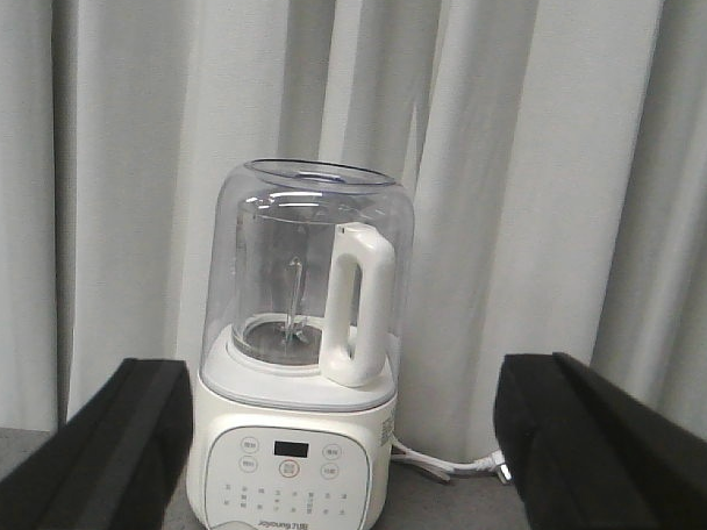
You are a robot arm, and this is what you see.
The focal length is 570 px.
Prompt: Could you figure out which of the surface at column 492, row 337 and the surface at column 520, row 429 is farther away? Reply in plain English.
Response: The more distant is the surface at column 492, row 337.

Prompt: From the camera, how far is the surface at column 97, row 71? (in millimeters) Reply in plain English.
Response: Depth: 596 millimetres.

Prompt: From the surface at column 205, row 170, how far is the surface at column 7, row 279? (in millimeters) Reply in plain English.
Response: Around 258 millimetres, point to point.

